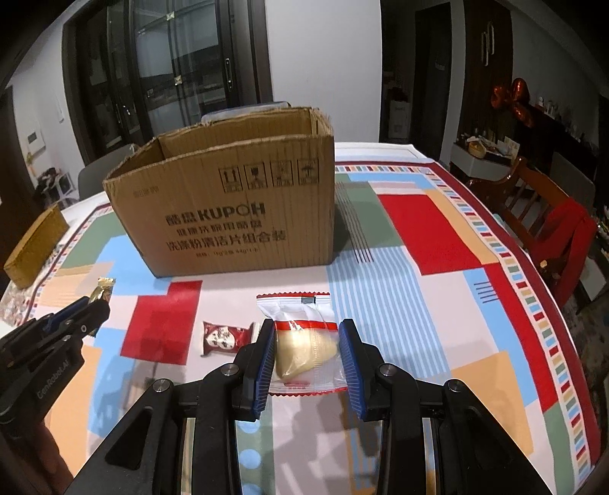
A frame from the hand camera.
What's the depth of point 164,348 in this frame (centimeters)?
19.7 centimeters

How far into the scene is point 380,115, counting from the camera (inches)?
43.1 inches

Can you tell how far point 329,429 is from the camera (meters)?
0.147 meters

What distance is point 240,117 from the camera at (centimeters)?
25.8 centimeters

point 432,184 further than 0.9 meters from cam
No

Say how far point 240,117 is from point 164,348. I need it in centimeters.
29.2 centimeters

